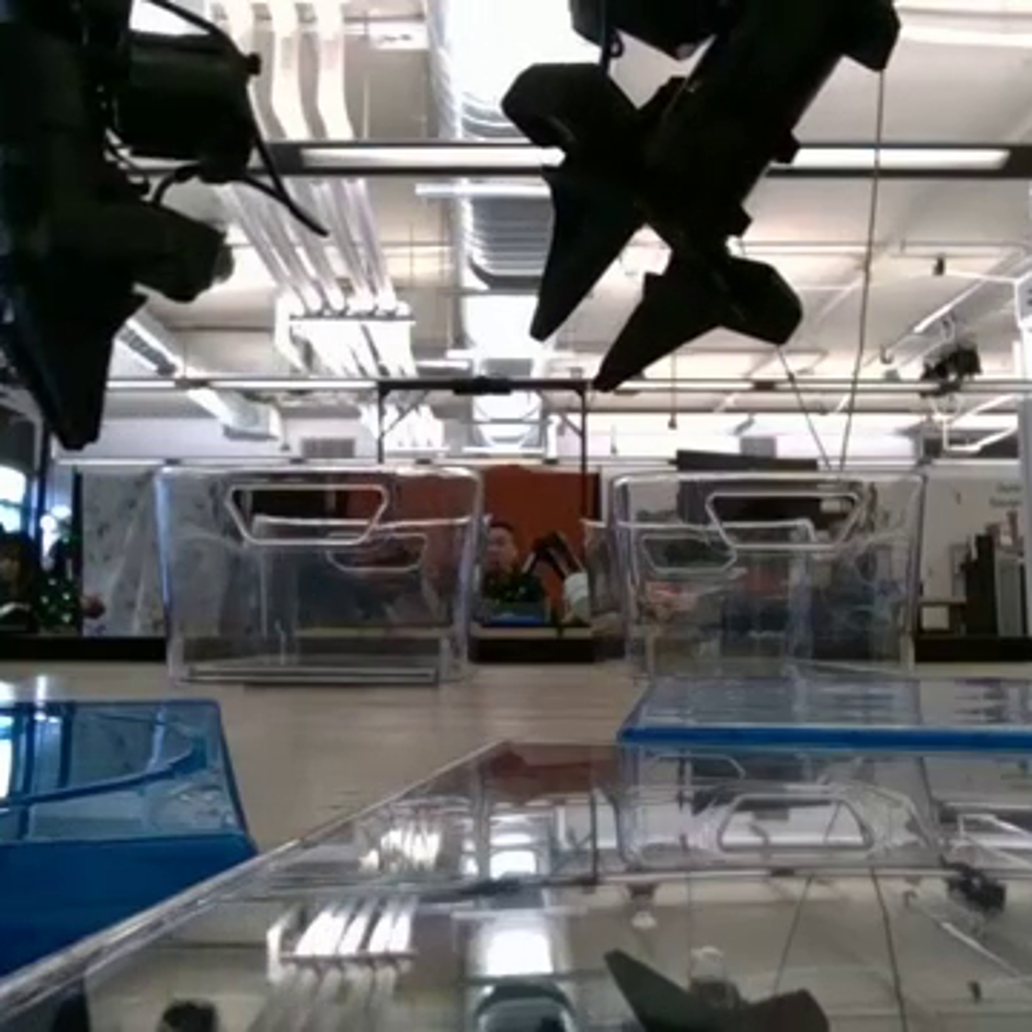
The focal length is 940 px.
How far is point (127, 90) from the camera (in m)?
0.493
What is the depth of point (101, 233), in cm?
41.3
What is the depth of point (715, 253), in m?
0.458
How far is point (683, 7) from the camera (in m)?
0.440
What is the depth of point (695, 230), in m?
0.446
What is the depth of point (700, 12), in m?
0.446
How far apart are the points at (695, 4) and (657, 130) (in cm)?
6.6
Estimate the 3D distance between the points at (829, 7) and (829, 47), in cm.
1.6
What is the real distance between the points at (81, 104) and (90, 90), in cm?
1.3
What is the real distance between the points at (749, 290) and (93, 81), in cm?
36.1
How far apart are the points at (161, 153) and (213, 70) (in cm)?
5.3
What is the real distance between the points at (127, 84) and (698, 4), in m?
0.294
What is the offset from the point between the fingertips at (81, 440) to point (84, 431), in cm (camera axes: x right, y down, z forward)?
0.7, -0.3, -1.3
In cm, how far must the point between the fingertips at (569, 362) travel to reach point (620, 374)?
2.8
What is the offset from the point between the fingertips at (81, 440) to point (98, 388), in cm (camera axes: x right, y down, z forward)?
1.4, -2.5, -1.3
